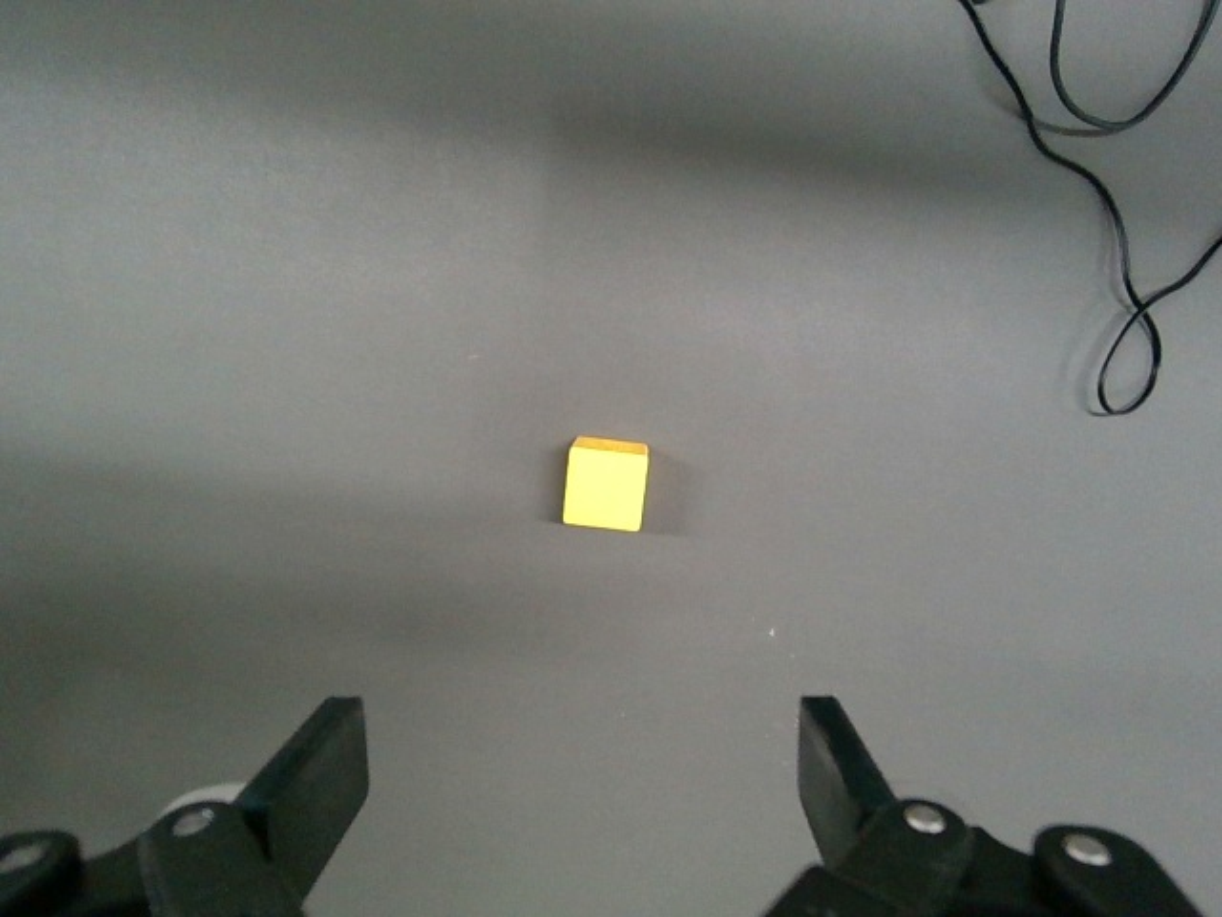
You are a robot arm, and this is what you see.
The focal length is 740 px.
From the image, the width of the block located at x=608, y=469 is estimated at 4.8 centimetres.
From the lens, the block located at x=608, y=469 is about 46.6 centimetres away.
